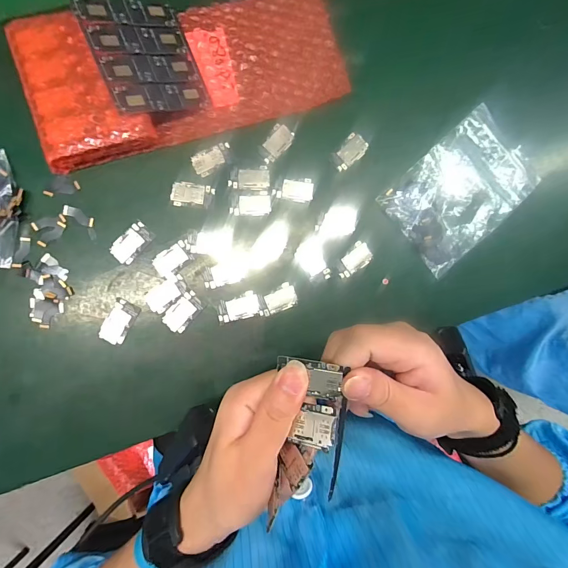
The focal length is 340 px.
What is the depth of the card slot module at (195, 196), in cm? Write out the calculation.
Edges: (170, 192), (214, 195)
Physical span ≈ 4.0 cm
Apparent span = √((214 - 170)² + (195 - 192)²) = 44 px
Depth = focal length · physical span / apparent span = 340 · 4.0 / 44 = 30.9 cm
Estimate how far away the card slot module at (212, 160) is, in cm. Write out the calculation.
Edges: (191, 166), (230, 147)
Physical span ≈ 3.9 cm
Apparent span = √((230 - 191)² + (166 - 147)²) = 43 px
Depth = focal length · physical span / apparent span = 340 · 3.9 / 43 = 30.8 cm
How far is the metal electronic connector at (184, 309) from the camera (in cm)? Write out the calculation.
Edges: (197, 298), (167, 328)
Physical span ≈ 3.8 cm
Apparent span = √((197 - 167)² + (328 - 298)²) = 42 px
Depth = focal length · physical span / apparent span = 340 · 3.8 / 42 = 30.8 cm
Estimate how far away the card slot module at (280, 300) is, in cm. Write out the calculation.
Edges: (265, 303), (296, 292)
Physical span ≈ 3.0 cm
Apparent span = √((296 - 265)² + (303 - 292)²) = 33 px
Depth = focal length · physical span / apparent span = 340 · 3.0 / 33 = 30.9 cm
